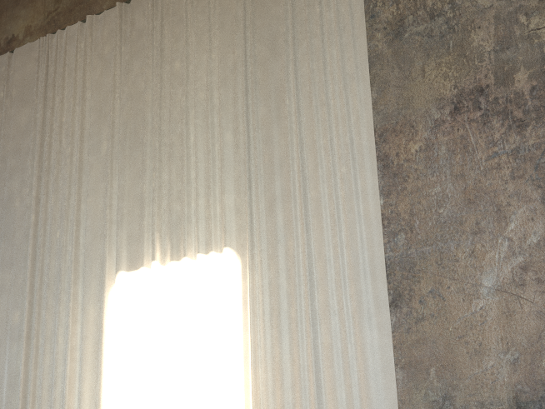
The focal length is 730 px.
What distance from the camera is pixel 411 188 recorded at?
27.0 ft

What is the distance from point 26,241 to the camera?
10.5m

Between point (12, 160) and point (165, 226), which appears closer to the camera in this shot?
point (165, 226)

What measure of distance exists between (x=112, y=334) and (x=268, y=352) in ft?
7.62

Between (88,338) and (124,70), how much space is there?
389cm

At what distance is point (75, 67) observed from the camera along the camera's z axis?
37.0 ft

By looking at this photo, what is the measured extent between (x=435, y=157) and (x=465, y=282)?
148cm

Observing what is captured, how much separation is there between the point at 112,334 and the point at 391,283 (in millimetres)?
3671

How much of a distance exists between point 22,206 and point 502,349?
7084mm

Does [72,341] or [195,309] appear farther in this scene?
[72,341]

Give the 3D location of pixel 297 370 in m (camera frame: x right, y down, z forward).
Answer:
(0.28, 1.78, 7.77)

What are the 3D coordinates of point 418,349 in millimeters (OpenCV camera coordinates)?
(1513, 1489, 7470)

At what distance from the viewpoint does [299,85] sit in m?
9.27

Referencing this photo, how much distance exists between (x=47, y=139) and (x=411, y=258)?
5907 mm

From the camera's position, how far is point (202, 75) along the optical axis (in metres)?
10.0

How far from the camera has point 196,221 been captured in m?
9.18

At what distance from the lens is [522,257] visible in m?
7.37

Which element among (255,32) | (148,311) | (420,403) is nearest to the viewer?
(420,403)

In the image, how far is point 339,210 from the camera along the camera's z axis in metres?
8.36

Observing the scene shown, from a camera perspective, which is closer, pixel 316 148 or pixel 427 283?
pixel 427 283

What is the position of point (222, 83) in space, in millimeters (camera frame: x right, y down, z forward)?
(-653, -1528, 9790)

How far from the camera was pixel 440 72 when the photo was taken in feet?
28.2

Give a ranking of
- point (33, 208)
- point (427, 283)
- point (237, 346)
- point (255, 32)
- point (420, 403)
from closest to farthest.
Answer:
point (420, 403) → point (427, 283) → point (237, 346) → point (255, 32) → point (33, 208)
